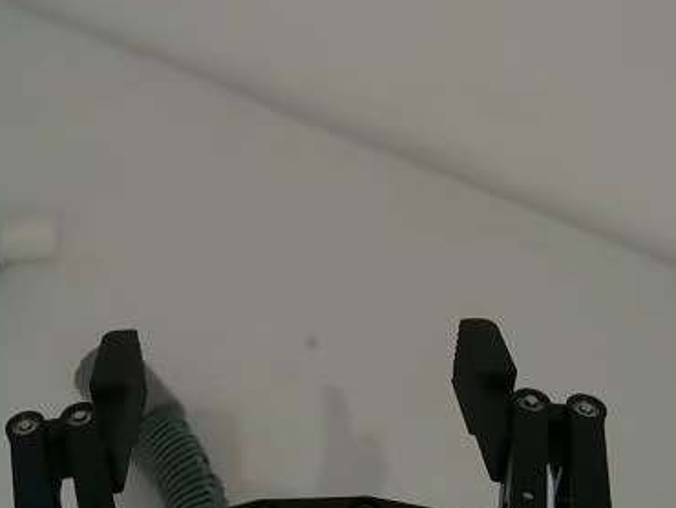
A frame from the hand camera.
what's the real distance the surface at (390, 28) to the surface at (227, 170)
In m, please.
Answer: Roughly 0.124 m.
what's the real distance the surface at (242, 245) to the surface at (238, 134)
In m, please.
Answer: Roughly 0.103 m.
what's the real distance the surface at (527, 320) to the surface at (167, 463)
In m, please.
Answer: Roughly 0.191 m.
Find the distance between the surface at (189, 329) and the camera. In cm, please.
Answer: Maybe 32.1 cm.
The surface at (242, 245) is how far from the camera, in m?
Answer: About 0.369 m.
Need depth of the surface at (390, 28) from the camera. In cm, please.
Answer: 41.7 cm from the camera.
